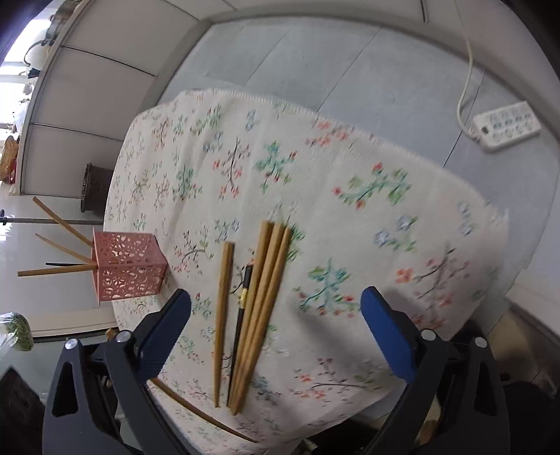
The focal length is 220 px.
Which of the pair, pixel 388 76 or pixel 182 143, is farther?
pixel 388 76

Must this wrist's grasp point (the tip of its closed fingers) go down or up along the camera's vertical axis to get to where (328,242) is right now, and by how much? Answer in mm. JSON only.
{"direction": "up", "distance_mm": 29}

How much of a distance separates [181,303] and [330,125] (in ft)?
0.546

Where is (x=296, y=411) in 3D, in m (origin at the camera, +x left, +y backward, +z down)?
(-0.019, -0.155, 0.176)

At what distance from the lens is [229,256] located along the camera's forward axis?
0.654ft

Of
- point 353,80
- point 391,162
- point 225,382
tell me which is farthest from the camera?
point 353,80

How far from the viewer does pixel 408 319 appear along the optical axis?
7.8cm

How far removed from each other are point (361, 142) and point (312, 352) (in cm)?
16.8

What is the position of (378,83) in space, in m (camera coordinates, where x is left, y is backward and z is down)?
(-0.229, -0.357, -0.330)

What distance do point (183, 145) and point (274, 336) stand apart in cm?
24.9

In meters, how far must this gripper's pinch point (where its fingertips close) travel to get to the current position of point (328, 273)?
0.042

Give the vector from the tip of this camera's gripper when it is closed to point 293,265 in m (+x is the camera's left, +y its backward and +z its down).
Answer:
(-0.012, -0.037, -0.010)

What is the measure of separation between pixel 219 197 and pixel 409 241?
6.92 inches

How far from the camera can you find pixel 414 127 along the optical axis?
12.81 inches

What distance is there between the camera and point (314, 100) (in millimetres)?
443

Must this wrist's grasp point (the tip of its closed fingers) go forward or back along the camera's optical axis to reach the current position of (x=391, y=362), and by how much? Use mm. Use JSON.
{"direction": "back", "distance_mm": 59}

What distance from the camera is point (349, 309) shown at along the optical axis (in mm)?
140

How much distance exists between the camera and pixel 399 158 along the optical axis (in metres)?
0.129

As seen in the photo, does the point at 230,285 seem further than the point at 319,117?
Yes

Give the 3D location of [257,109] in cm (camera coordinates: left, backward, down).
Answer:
(1.9, -19.2, -12.3)

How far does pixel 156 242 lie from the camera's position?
28.8cm

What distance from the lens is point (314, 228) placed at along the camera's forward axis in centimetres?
15.7

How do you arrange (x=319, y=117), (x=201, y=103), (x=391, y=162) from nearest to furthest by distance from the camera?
1. (x=391, y=162)
2. (x=319, y=117)
3. (x=201, y=103)

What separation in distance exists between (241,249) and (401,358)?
15.9 cm

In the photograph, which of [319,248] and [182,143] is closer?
[319,248]

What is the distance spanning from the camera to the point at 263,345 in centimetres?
18.0

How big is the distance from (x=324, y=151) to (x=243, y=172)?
0.080 meters
